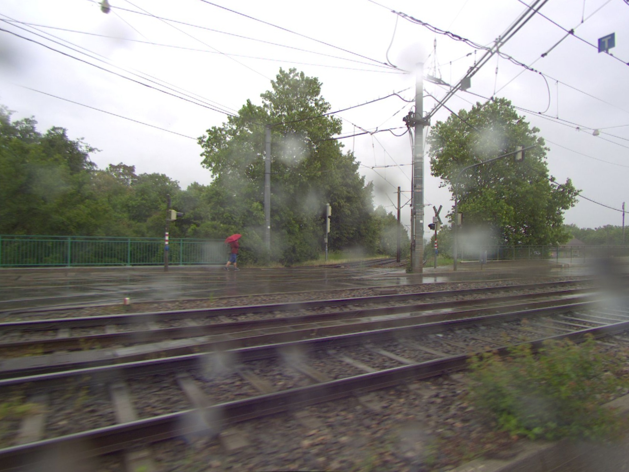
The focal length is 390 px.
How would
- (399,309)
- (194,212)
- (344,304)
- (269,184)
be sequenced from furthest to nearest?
(269,184) → (194,212) → (344,304) → (399,309)

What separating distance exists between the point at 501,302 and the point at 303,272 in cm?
1990

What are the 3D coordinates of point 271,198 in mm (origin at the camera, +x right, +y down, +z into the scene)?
(-2820, -2344, 24942)

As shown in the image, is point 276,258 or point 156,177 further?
point 156,177

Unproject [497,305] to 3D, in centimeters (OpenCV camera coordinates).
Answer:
(402, 147, 868)

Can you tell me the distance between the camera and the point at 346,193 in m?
40.0

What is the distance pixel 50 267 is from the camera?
51.7 feet

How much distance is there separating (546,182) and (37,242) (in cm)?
3544

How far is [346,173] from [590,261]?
22.3 meters

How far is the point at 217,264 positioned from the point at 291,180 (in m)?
10.0

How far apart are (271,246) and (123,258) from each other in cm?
857

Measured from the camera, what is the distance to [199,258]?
20405mm

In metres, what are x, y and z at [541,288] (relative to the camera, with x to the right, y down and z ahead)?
(7.49, 1.67, 13.04)

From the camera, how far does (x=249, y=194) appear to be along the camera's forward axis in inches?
989

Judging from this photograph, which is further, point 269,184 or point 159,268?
point 269,184

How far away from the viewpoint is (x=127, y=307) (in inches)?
297

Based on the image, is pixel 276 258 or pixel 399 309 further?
pixel 276 258

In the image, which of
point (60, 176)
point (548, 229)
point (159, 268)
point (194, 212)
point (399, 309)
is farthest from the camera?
point (548, 229)

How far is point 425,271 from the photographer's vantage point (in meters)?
19.1

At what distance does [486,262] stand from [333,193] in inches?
606

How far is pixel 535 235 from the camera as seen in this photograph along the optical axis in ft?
120

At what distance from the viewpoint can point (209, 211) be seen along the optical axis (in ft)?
71.7

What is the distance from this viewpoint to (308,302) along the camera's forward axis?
892 centimetres
